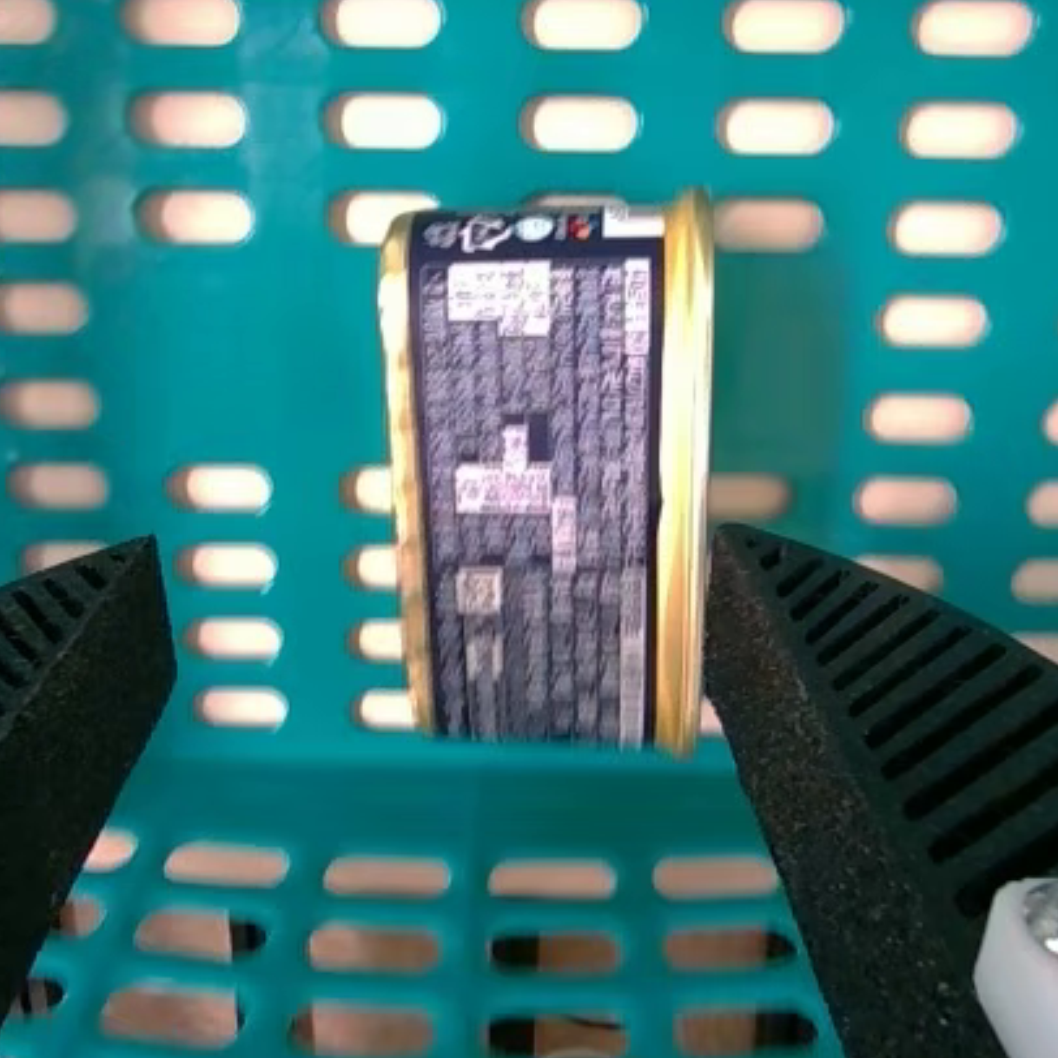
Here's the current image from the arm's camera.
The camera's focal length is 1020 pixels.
Prompt: between the teal basket and the can which is further from camera
Format: JSON
Response: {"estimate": "teal basket"}

Prompt: Can I get the width of the can in cm? Format: JSON
Response: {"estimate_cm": 5.1}

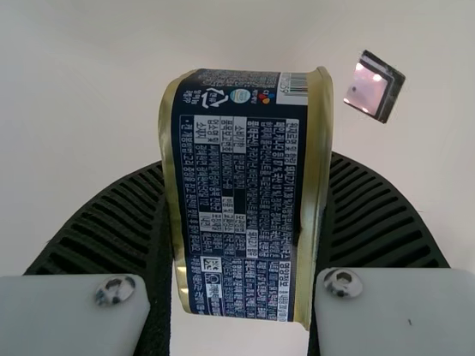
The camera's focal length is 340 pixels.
Prompt: between the screw seen at x=117, y=288 and the can which is further from camera
Format: JSON
Response: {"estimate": "can"}

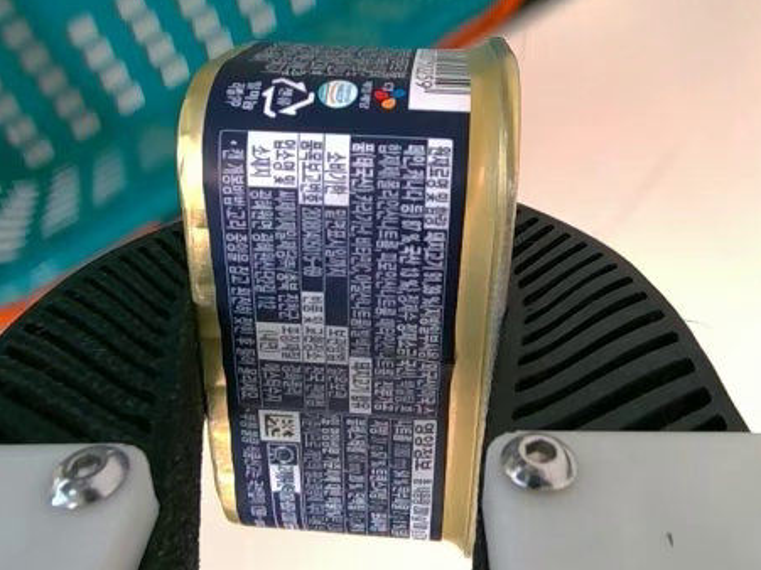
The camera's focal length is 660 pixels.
Prompt: between the screw seen at x=535, y=464 and the can which is further from camera
Format: JSON
Response: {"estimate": "can"}

